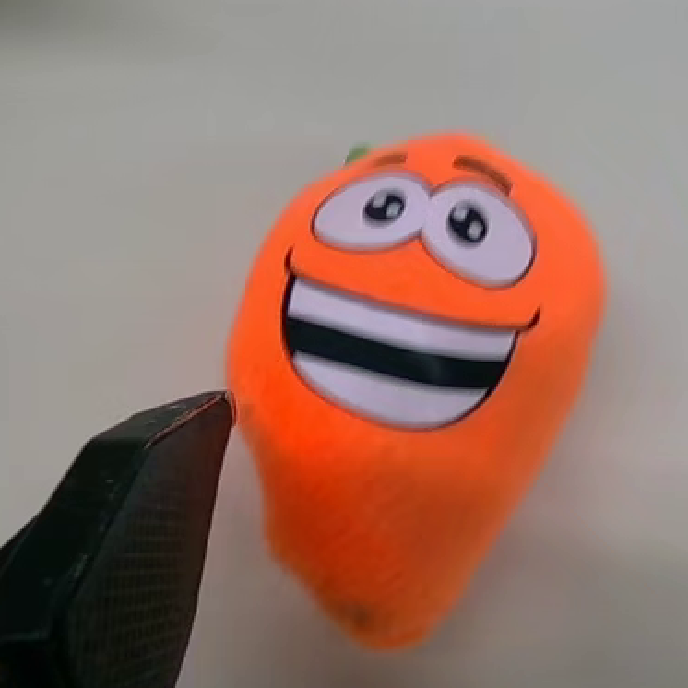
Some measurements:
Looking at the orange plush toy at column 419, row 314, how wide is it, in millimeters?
63mm

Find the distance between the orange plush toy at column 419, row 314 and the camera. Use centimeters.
12.7cm

